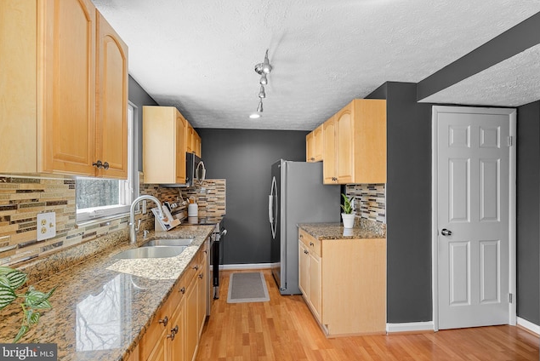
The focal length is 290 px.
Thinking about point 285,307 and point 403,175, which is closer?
point 403,175

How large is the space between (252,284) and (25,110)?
351cm

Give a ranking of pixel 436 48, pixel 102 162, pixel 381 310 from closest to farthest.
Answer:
pixel 102 162
pixel 436 48
pixel 381 310

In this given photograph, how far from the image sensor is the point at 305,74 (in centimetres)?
249

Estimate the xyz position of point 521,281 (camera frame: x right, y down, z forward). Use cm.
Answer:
(242, 97, 282)

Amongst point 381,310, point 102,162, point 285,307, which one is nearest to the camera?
point 102,162

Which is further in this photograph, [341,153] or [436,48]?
[341,153]

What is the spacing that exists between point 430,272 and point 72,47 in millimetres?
3079

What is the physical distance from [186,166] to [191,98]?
0.74 m

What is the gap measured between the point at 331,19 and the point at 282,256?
8.97ft

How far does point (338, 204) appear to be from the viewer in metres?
3.66

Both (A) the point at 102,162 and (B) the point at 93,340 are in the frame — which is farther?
(A) the point at 102,162

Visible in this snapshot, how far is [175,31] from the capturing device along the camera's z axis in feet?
5.85

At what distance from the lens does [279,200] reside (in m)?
3.72

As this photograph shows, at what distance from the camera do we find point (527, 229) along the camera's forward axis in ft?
9.11

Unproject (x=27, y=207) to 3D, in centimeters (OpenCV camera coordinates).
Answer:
(-110, 12, 133)

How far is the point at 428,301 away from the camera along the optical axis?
2717 millimetres

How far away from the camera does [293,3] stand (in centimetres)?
151

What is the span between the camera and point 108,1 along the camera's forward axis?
4.94 ft

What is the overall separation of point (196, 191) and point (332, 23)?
3.57m

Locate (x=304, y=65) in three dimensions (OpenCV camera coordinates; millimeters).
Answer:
(271, -897, 2282)

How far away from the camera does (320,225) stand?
345cm

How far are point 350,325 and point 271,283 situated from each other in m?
1.57
